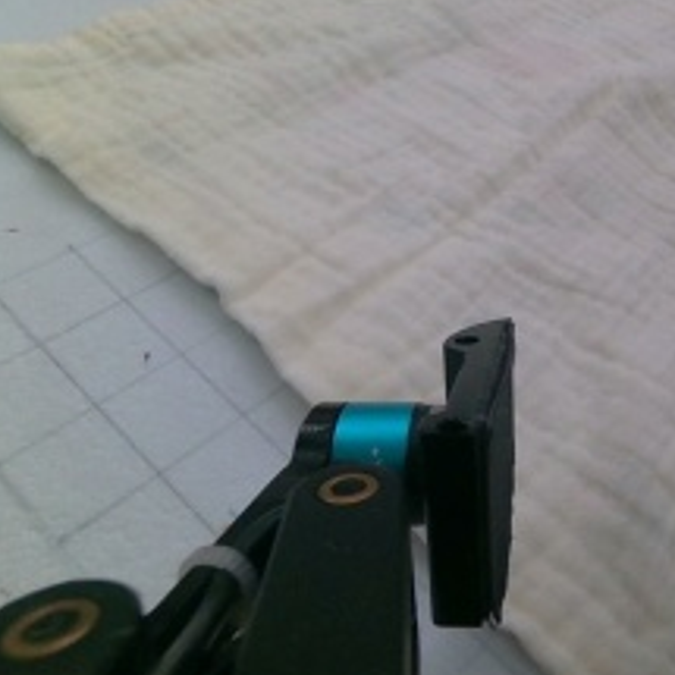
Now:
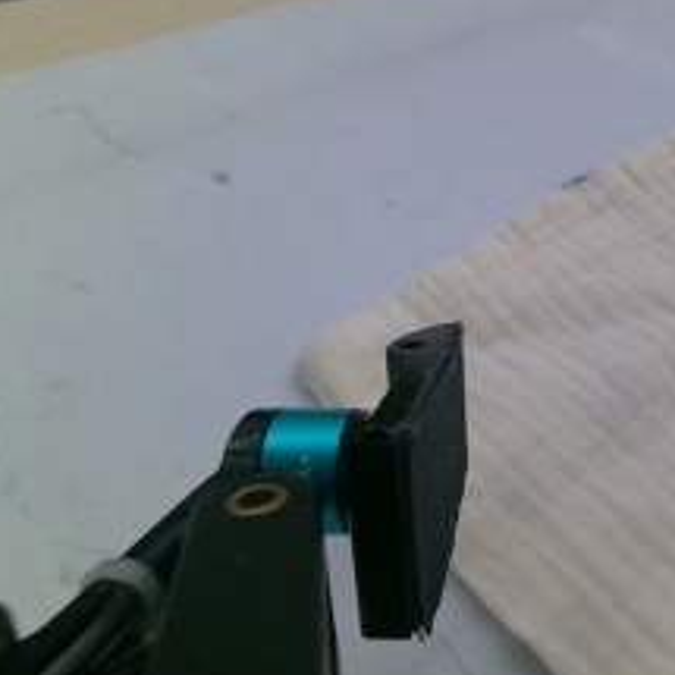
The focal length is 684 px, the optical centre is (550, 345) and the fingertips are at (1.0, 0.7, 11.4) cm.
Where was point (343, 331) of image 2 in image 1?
[11, 52]
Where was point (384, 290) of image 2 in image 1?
[60, 28]
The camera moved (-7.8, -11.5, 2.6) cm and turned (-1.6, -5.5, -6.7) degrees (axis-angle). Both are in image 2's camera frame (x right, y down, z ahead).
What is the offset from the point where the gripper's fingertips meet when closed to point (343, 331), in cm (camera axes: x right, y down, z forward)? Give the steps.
Same point in image 1: (11, 52)
Lens distortion: small
With the camera's turn undone = (11, 52) rotated by (1.6, 5.5, 6.7) degrees = (140, -5)
Shift in y = -5 - 331 = -336 px
Pixels from centre = -5 - 345 = -350 px
Depth = (focal length · move down - pixels from centre · move ahead) / shift = (684 · (-11.5) - (-350) · 2.6) / (-336) = (-7866 - (-910)) / (-336) = -6956 / (-336) = 20.7 cm
Right of the camera = (x - centre x) · depth / focal length = (343 - 550) · 20.7 / 684 = -6.3 cm
Down from the camera = (y - centre y) · depth / focal length = (331 - 345) · 20.7 / 684 = -0.4 cm
Offset = (right, down, depth) - fingertips = (-6.3, -0.4, 20.7) - (1.0, 0.7, 11.4) = (-7.3, -1.1, 9.3) cm
Would the fingertips close on that exact spot? no
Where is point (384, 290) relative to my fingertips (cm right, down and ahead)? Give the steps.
Same point in image 1: (60, 28)
Lens distortion: small
With the camera's turn undone = (60, 28) rotated by (1.6, 5.5, 6.7) degrees = (186, -25)
Shift in y = -25 - 290 = -315 px
Pixels from centre = -25 - 345 = -370 px
Depth = (focal length · move down - pixels from centre · move ahead) / shift = (684 · (-11.5) - (-370) · 2.6) / (-315) = (-7866 - (-962)) / (-315) = -6904 / (-315) = 21.9 cm
Right of the camera = (x - centre x) · depth / focal length = (384 - 550) · 21.9 / 684 = -5.3 cm
Down from the camera = (y - centre y) · depth / focal length = (290 - 345) · 21.9 / 684 = -1.8 cm
Offset = (right, down, depth) - fingertips = (-5.3, -1.8, 21.9) - (1.0, 0.7, 11.4) = (-6.3, -2.5, 10.5) cm
Would the fingertips close on that exact spot? no
